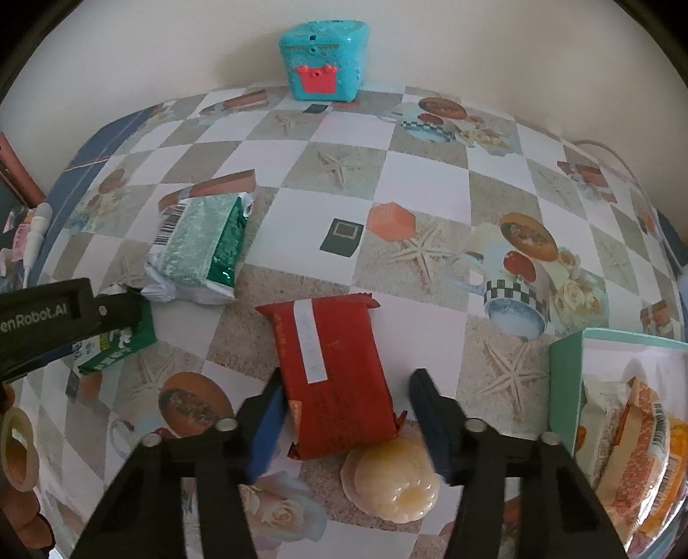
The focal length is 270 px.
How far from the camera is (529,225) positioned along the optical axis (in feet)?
0.54

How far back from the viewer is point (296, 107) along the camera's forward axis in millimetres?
243

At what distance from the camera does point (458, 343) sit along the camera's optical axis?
0.426ft

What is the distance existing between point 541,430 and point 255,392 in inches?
6.36

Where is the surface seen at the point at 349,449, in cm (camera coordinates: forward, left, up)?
(9.0, -0.2, -6.7)

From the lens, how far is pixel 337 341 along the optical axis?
0.352ft

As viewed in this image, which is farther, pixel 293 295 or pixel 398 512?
pixel 293 295

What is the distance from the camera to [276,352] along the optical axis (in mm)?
131

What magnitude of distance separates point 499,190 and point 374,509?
0.22 metres

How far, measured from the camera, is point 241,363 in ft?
0.42

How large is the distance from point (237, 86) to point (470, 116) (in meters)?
0.30

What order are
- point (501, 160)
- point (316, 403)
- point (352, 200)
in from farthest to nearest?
1. point (501, 160)
2. point (352, 200)
3. point (316, 403)

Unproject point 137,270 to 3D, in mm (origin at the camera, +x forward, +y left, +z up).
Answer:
(158, 155, 10)

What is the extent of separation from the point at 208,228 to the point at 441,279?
0.443 feet

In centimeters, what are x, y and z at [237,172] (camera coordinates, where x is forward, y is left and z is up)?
(19.5, 8.6, 8.9)

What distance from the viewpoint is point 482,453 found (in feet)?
0.19

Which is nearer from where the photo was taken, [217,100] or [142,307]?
[142,307]

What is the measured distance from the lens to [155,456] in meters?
0.05

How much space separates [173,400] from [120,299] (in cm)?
6.6

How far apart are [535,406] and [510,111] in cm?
33.1

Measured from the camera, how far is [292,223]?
167 millimetres

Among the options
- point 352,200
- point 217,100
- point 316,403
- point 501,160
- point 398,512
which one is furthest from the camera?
point 217,100

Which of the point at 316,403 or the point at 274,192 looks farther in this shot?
the point at 274,192
